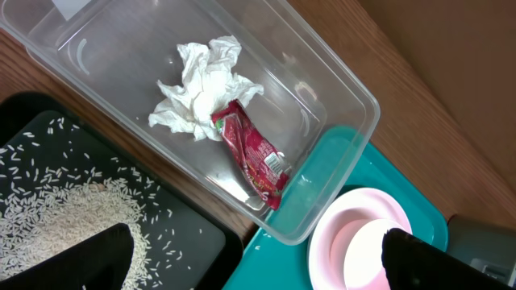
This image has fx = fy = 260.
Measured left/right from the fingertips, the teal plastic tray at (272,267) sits 1.9 centimeters to the right.
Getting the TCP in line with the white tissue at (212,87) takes 4.9 centimeters to the left and 0.6 centimeters up.
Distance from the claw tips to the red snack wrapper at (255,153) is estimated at 21.7 centimeters.
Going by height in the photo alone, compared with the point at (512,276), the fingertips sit higher.
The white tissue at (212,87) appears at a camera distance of 27.5 centimeters.
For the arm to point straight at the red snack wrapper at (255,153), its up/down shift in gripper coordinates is 7.2 centimeters down.
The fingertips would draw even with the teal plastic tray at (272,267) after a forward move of 16.7 centimeters.
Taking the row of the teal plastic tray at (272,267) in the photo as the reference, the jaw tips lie above it.
